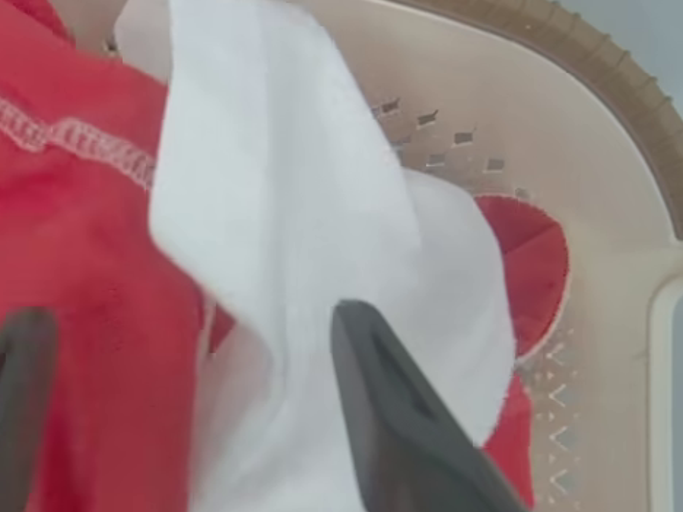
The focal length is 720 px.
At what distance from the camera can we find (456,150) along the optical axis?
19.7 cm

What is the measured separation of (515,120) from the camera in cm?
18.5

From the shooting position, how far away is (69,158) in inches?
4.74

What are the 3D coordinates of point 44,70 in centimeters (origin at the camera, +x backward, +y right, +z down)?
(-12.0, -5.3, -3.4)

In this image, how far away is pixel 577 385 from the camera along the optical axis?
0.635 feet

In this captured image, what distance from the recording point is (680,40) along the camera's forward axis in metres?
0.255

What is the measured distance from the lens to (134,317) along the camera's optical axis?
0.386ft

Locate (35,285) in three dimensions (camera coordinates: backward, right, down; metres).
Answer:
(-0.115, -0.052, 0.005)

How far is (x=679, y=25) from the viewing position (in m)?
0.244

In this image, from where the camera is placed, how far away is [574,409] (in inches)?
7.63

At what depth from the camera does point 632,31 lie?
0.803 feet

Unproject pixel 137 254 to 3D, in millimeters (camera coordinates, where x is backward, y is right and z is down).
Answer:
(-119, -35, 0)
